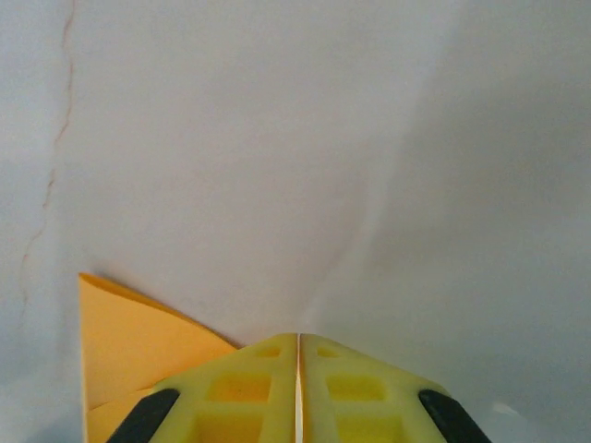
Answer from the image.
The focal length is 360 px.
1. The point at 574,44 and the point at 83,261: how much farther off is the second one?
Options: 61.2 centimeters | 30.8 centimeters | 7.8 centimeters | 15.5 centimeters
7.8 centimeters
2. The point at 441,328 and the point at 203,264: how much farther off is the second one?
3.0 centimeters.
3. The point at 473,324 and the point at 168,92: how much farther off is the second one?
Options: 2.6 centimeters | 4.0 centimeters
2.6 centimeters
